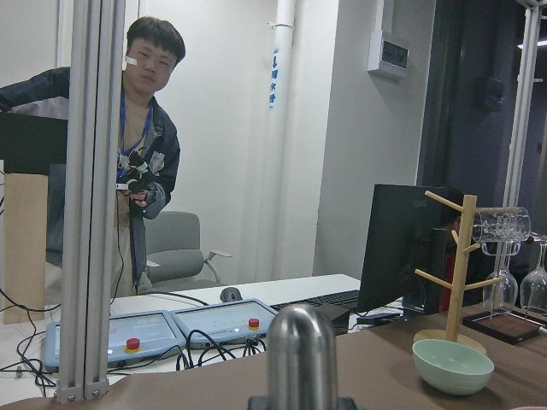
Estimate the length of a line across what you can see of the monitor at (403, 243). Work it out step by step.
Physical span ≈ 31.5 cm
Edge pixels: (400, 296), (407, 186)
Span in the image = √((407 - 400)² + (296 - 186)²) = 110 px
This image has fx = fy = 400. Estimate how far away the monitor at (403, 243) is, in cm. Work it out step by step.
Distance = focal length · physical span / span in the image = 400 · 31.5 / 110 = 114.5 cm
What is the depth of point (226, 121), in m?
2.785
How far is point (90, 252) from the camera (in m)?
0.557
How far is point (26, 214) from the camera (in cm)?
102.5
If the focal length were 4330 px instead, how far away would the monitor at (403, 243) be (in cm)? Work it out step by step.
Distance = focal length · physical span / span in the image = 4330 · 31.5 / 110 = 1240.0 cm
